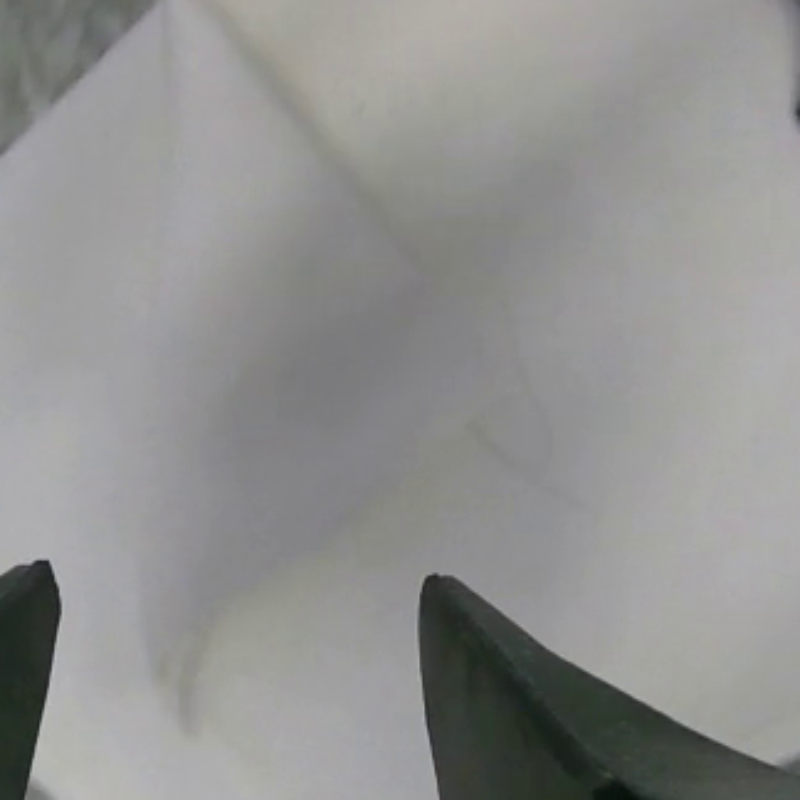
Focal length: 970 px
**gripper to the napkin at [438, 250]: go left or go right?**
Right, no doubt.

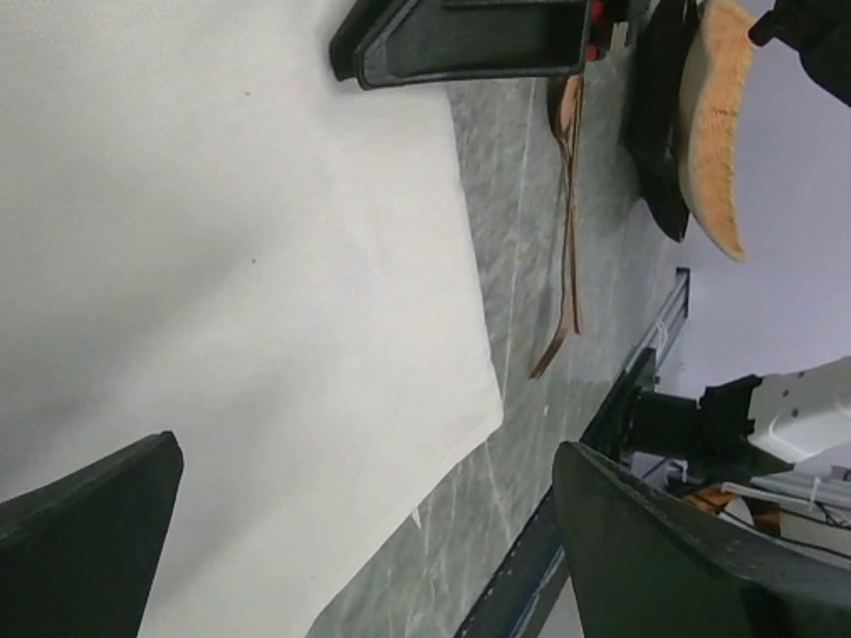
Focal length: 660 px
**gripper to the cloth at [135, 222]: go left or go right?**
Left, no doubt.

